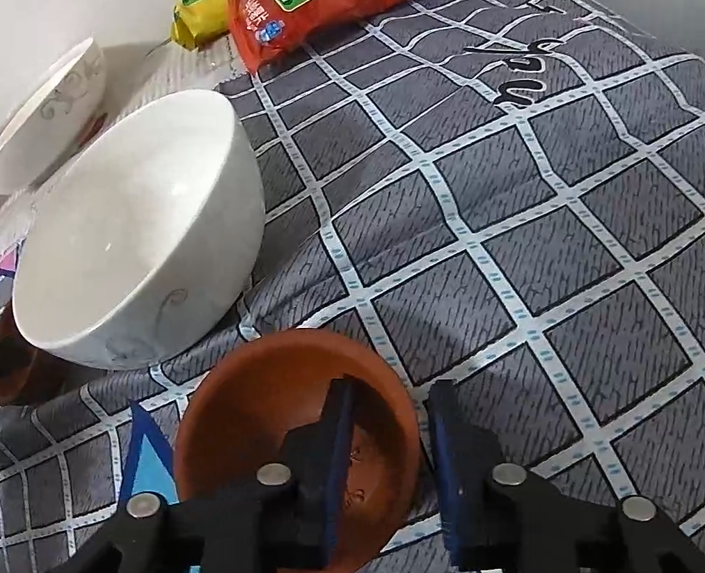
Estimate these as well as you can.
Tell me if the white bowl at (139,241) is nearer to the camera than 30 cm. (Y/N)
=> Y.
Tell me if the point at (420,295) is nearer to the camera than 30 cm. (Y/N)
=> Y.
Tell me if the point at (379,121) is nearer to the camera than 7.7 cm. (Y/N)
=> N.
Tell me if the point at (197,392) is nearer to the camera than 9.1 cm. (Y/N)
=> N.
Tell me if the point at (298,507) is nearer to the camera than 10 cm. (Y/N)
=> Y.
